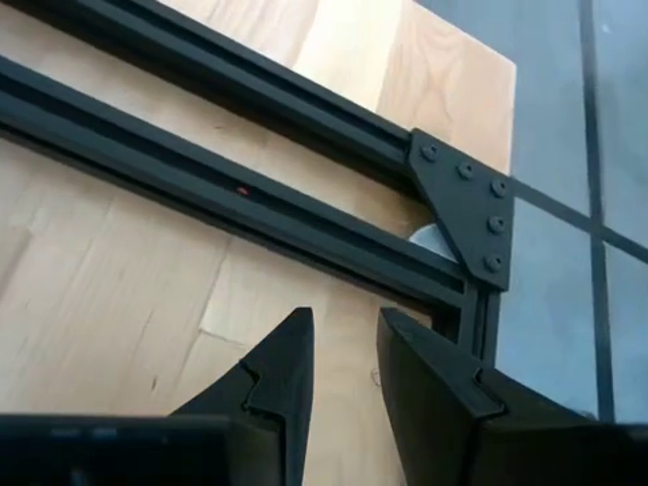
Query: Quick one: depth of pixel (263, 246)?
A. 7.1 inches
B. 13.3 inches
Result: A
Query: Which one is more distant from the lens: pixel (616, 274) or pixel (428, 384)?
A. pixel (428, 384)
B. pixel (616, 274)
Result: B
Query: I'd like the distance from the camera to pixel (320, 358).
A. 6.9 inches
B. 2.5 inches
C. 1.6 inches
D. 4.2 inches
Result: A
